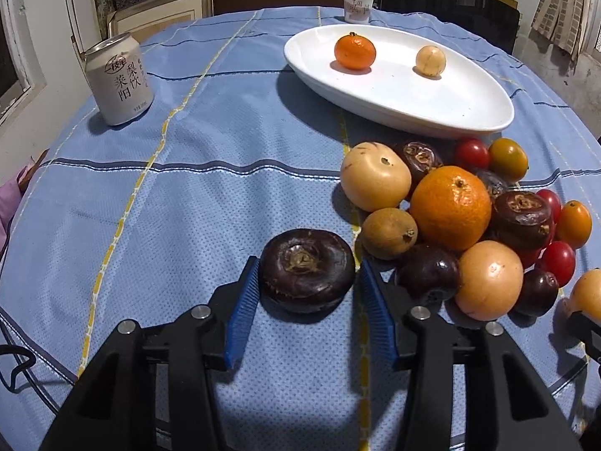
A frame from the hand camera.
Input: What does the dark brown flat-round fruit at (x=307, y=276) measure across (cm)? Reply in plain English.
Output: It measures about 4 cm.
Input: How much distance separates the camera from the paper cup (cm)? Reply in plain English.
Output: Roughly 41 cm from the viewpoint.
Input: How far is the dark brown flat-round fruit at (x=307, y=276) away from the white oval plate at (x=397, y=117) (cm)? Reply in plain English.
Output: The distance is about 12 cm.
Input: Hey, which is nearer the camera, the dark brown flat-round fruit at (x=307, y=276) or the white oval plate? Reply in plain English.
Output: The dark brown flat-round fruit sits closer.
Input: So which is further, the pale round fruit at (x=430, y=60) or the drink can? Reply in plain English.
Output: The pale round fruit is deeper.
